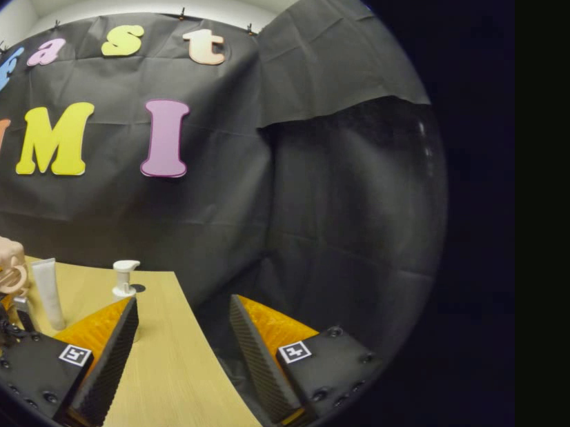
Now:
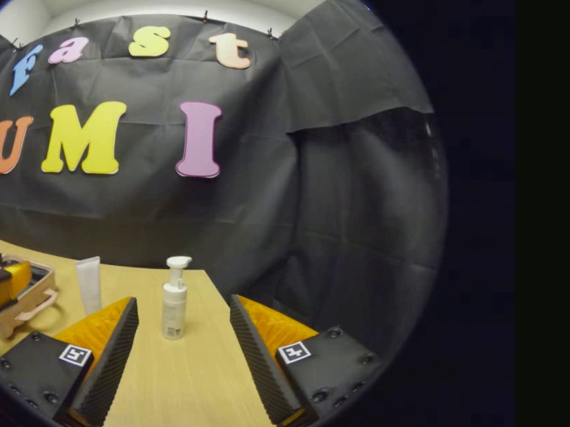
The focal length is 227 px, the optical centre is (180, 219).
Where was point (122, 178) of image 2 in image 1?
[88, 179]
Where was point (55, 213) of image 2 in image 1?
[26, 215]
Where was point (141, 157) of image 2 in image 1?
[106, 157]
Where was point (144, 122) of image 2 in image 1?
[111, 122]
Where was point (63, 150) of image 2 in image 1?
[35, 151]
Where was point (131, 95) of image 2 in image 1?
[100, 95]
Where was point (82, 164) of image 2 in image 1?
[52, 166]
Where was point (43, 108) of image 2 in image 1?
[19, 111]
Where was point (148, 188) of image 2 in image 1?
[114, 189]
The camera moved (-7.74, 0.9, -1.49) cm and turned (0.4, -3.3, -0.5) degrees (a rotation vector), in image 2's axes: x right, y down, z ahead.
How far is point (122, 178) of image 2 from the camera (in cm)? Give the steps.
In image 1: (88, 179)
Lens distortion: too large to triangulate
Depth: about 83.9 cm
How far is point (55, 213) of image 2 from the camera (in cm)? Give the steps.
In image 1: (26, 215)
Lens distortion: too large to triangulate
Depth: about 83.8 cm
